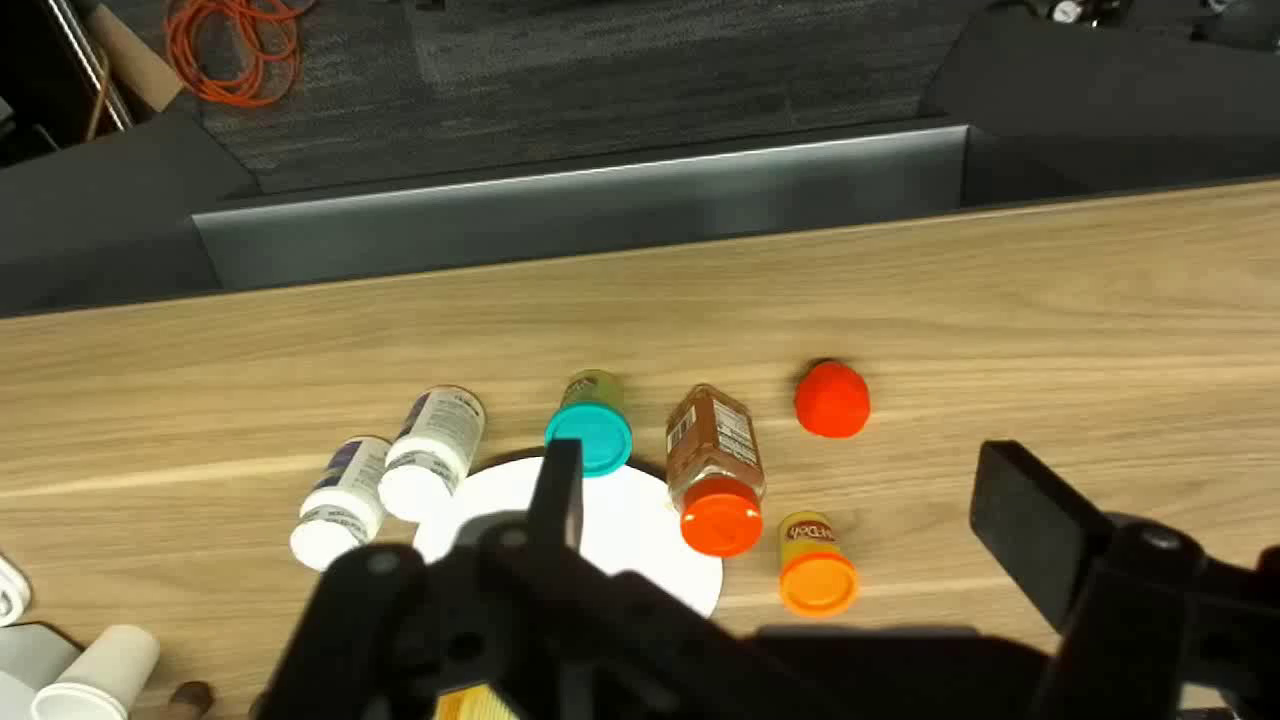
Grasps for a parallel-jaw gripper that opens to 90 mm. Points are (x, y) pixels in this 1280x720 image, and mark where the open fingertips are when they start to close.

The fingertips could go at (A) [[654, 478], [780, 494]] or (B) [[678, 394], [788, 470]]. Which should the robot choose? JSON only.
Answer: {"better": "A", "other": "slips"}

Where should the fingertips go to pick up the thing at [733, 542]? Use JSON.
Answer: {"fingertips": [[652, 496], [784, 483]]}

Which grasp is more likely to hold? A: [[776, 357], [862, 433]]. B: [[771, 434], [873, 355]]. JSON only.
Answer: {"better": "A", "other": "blocked"}

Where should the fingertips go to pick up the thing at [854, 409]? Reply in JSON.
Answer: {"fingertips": [[824, 445], [832, 324]]}

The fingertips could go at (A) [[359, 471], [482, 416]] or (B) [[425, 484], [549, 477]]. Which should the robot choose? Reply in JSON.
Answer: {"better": "A", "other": "finger_hits_object"}

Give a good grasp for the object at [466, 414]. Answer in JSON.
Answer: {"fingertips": [[376, 436], [483, 479]]}

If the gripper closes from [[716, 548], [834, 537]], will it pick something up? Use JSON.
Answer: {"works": false, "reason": "finger_hits_object"}

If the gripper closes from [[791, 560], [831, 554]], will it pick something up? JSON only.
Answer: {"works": false, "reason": "too_narrow"}

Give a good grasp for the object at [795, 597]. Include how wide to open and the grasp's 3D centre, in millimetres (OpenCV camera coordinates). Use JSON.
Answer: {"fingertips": [[760, 568], [863, 546]], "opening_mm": 71, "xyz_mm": [116, 132, 504]}

